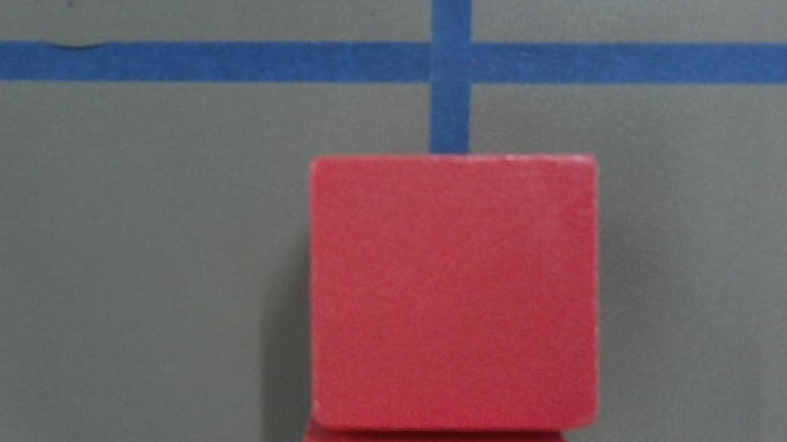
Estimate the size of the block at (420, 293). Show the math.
Physical size: about 5.1 cm
Opposite edges: (312, 293), (595, 293)
Apparent size = 595 - 312 = 283 px
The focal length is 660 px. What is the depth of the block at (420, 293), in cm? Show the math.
Distance = focal length * physical size / apparent size = 660 * 5.1 / 283 = 11.9 cm
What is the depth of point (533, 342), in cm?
11.9
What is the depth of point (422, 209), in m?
0.119
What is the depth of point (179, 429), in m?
0.173
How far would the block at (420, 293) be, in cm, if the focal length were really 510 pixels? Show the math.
Distance = focal length * physical size / apparent size = 510 * 5.1 / 283 = 9.2 cm
